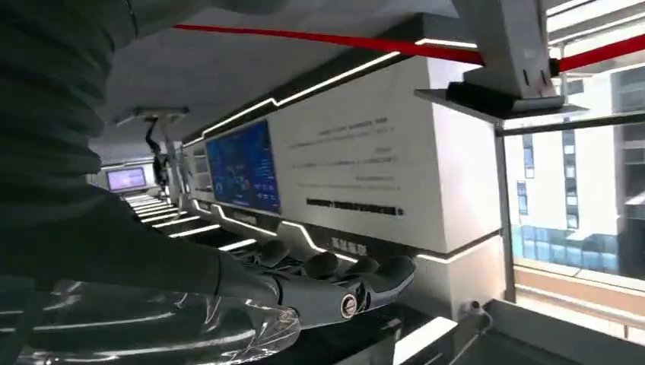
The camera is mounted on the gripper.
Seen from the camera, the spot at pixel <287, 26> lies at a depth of 264.5 centimetres.
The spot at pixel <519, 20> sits 91.5 centimetres from the camera.
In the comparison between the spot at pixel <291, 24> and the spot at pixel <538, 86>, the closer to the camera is the spot at pixel <538, 86>.
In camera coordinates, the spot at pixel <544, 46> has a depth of 95.4 centimetres.
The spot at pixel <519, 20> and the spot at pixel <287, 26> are 208.9 centimetres apart.
